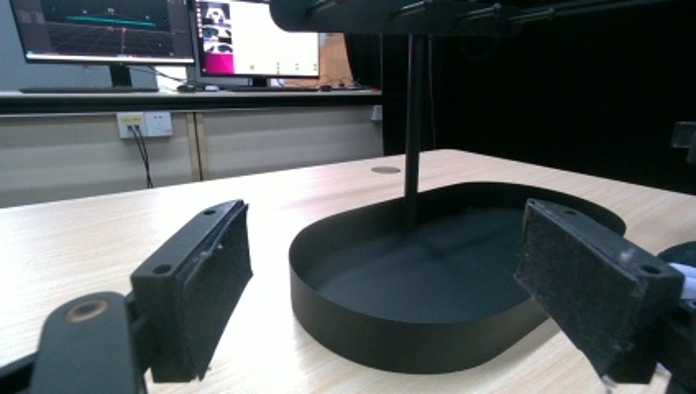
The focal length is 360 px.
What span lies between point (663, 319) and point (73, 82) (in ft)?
7.57

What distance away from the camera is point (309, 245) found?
263mm

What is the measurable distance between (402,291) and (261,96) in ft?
4.08

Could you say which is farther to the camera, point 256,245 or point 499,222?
point 499,222

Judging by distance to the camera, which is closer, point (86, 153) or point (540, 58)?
point (540, 58)

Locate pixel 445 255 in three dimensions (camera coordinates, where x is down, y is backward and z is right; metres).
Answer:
(0.048, -0.286, 0.080)

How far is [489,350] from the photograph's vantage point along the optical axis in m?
0.18

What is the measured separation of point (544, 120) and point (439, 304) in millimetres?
1007

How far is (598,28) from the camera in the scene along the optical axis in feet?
2.89

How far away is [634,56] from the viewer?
0.82 metres

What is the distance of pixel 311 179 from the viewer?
523mm

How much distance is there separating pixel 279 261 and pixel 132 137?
3.946 feet

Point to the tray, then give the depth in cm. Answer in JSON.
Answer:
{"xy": [411, 329], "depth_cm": 16.2}

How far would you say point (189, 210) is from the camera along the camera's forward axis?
39.8cm

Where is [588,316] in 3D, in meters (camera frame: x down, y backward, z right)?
(0.025, -0.072, 0.050)

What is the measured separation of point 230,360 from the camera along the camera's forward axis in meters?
0.18

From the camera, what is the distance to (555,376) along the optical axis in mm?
169
